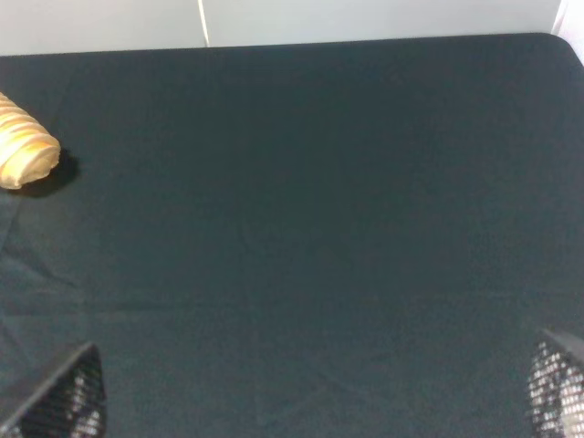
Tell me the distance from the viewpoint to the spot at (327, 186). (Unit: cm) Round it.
52 cm
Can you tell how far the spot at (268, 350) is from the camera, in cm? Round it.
40 cm
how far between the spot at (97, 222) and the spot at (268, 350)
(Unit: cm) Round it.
20 cm
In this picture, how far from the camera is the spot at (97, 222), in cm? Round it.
49 cm
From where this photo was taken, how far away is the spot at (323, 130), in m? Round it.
0.57 m
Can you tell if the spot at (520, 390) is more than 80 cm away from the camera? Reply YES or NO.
NO
